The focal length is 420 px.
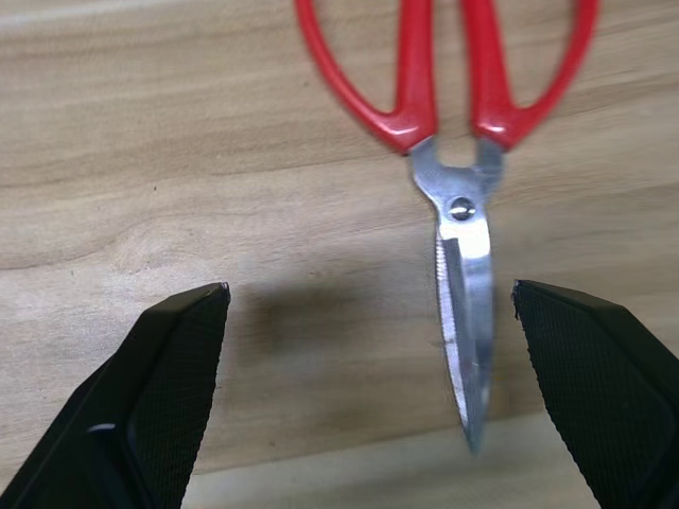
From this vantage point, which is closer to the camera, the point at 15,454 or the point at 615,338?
the point at 615,338

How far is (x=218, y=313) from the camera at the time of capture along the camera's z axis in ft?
0.308

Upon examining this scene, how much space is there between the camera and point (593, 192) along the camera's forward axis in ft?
0.403

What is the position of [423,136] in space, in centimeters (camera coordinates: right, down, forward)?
(2.4, -3.4, 11.9)

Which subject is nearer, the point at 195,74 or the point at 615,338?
the point at 615,338

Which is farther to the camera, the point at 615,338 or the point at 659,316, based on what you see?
the point at 659,316

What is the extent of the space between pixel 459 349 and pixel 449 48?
0.088m

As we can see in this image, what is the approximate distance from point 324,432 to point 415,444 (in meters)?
0.026

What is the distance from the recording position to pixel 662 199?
0.407 feet

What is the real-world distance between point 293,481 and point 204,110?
0.363 feet

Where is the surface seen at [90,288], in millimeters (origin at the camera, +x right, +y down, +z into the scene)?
(-71, 10, 117)

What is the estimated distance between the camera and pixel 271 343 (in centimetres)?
11.9

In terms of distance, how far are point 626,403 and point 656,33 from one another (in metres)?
0.121

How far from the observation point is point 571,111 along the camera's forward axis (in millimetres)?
125

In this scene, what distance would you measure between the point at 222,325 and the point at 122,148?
0.065m

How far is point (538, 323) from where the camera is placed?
0.306 feet

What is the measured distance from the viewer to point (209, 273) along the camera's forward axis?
119mm

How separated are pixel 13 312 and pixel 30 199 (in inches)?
1.27

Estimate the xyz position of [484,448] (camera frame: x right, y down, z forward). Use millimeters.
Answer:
(41, 55, 118)

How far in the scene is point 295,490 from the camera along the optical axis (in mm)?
118

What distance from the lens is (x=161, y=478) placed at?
0.217ft
